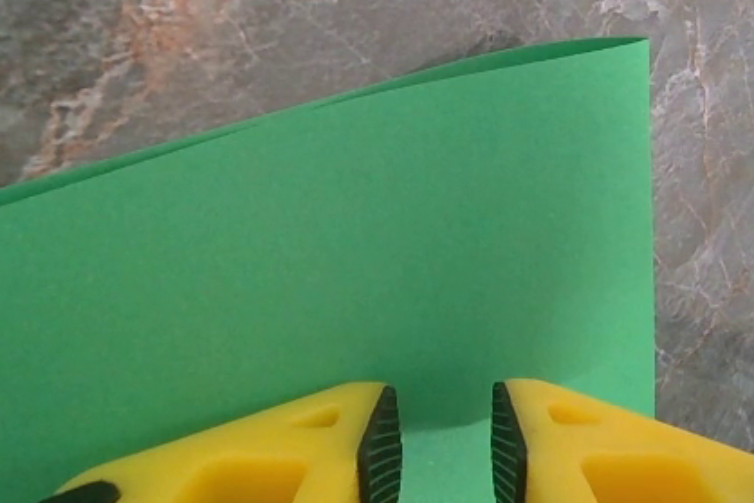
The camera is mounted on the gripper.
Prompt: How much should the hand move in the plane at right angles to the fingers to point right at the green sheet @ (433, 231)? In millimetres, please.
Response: left: 1 mm and up: 23 mm

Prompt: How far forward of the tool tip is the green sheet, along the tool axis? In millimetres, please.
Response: approximately 8 mm

